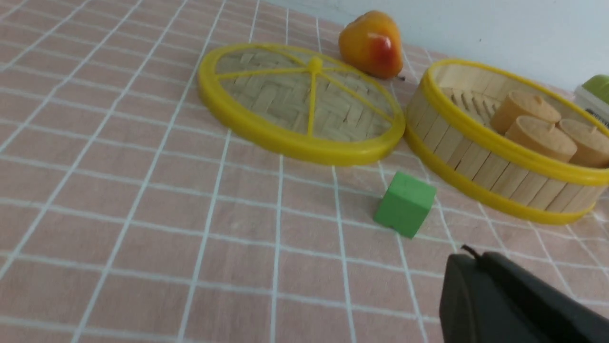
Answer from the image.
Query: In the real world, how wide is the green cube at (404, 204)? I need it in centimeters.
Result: 3.5
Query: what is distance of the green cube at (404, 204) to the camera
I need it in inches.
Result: 12.9
